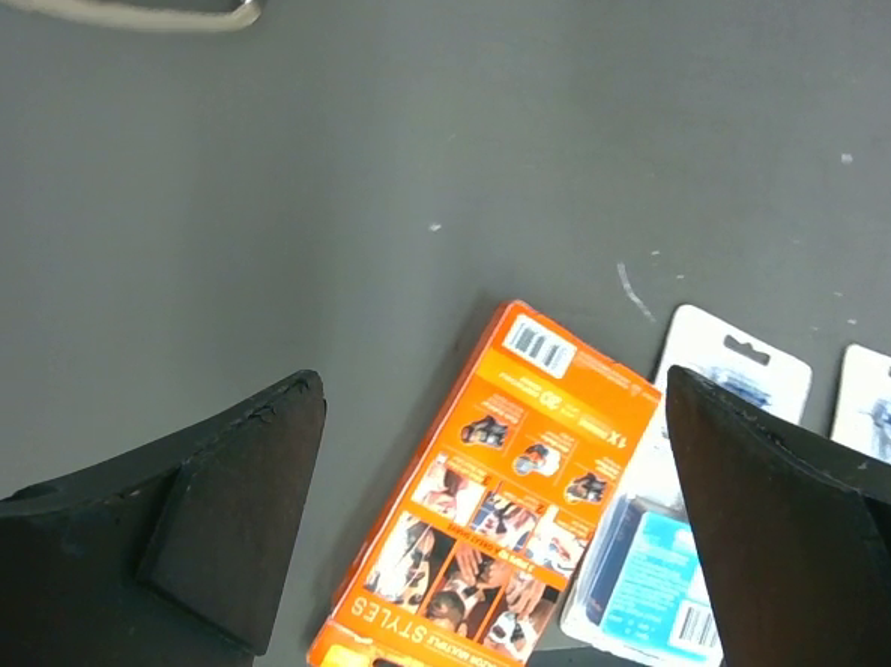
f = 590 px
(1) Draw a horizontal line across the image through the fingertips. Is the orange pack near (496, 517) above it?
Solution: no
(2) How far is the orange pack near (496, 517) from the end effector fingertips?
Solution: 6.4 inches
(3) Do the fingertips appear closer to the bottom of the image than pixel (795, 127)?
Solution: yes
